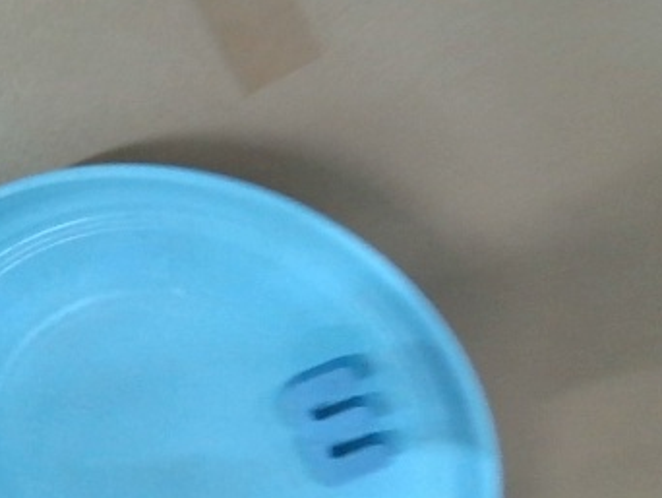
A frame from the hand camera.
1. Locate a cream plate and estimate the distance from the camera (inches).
No cream plate in this image
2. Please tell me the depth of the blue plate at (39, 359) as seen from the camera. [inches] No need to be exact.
9 in
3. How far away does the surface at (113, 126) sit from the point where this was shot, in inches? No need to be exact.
8 in
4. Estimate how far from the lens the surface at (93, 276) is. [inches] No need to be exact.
8 in
